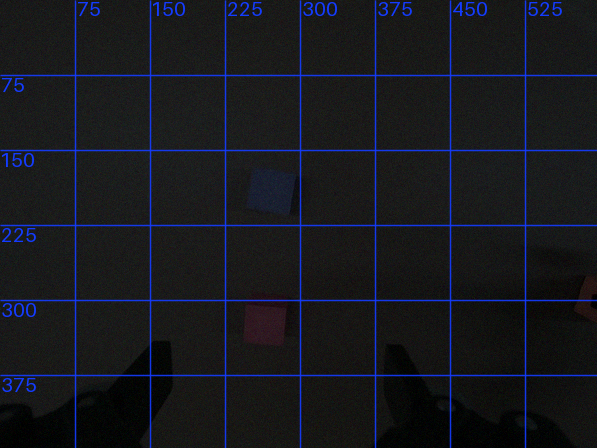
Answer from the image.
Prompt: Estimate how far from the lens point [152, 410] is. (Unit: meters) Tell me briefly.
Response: 0.133m from the camera.

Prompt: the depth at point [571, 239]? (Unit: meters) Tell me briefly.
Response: Around 0.580m.

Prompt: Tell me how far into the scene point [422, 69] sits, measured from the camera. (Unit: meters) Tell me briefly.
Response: Roughly 0.545m from the viewpoint.

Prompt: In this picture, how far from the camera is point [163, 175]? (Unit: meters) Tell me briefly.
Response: It's about 0.559m away.

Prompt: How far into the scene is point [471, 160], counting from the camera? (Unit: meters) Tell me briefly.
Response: 0.563m or so.

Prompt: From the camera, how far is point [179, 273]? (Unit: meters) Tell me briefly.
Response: Depth: 0.578m.

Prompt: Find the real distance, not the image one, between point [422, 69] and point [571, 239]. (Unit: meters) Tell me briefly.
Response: The distance is about 0.364m.

